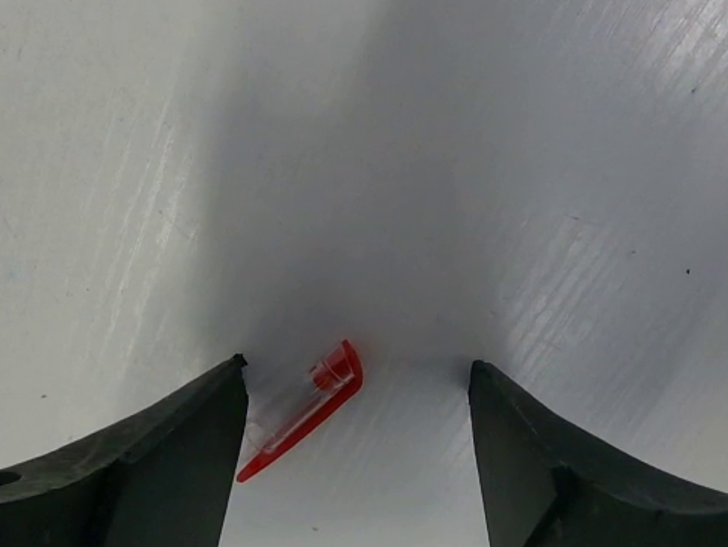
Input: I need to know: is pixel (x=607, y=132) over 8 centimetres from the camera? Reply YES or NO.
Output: YES
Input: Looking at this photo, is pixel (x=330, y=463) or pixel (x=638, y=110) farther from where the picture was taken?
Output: pixel (x=330, y=463)
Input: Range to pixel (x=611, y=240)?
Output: 13.3 centimetres
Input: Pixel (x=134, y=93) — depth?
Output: 12.8 centimetres
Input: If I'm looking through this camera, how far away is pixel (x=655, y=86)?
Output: 12.2 centimetres
